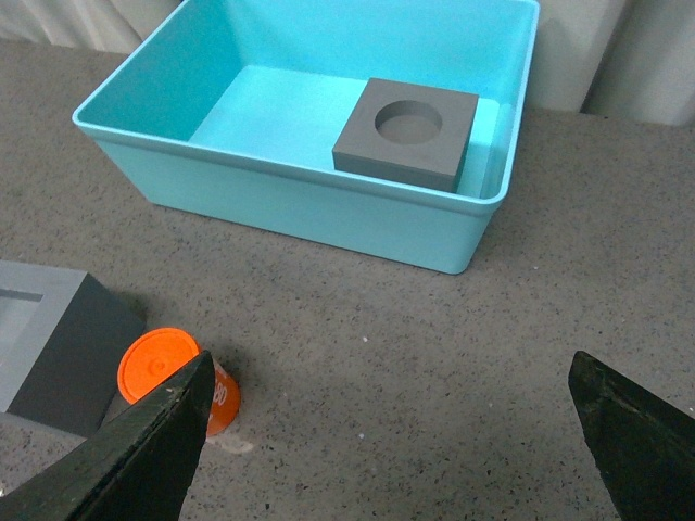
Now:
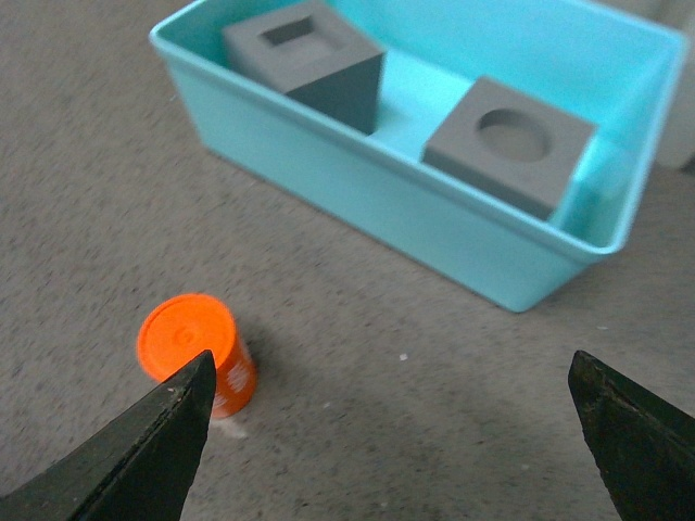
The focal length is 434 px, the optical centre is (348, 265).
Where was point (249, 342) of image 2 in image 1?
[227, 362]
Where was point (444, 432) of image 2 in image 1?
[414, 394]
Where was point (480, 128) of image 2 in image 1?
[378, 124]
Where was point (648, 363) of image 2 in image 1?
[581, 286]
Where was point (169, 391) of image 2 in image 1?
on the gripper
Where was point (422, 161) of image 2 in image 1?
[336, 166]
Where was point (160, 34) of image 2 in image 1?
[80, 118]
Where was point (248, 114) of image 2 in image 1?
[175, 165]
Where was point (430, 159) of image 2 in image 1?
[340, 163]
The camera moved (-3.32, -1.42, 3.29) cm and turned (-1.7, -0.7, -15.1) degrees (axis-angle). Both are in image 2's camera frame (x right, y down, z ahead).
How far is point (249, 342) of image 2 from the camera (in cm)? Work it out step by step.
Same point in image 1: (227, 362)
Lens distortion: small
Without the rotation = (227, 362) rotated by (1.7, 0.7, 15.1) degrees = (214, 315)
Shift in x = 214 - 249 = -35 px
Pixels from centre = 214 - 348 = -134 px
Depth = (focal length * move right - pixels from centre * move ahead) / shift = (434 * (-3.32) - (-134) * 3.29) / (-35) = (-1440.88 - (-440.86)) / (-35) = -1000.02 / (-35) = 28.6 cm
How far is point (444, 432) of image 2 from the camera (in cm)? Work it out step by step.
Same point in image 1: (414, 394)
Lens distortion: small
Without the rotation = (414, 394) rotated by (1.7, 0.7, 15.1) degrees = (385, 394)
Shift in x = 385 - 444 = -59 px
Pixels from centre = 385 - 348 = 37 px
Depth = (focal length * move right - pixels from centre * move ahead) / shift = (434 * (-3.32) - 37 * 3.29) / (-59) = (-1440.88 - 121.73) / (-59) = -1562.61 / (-59) = 26.5 cm
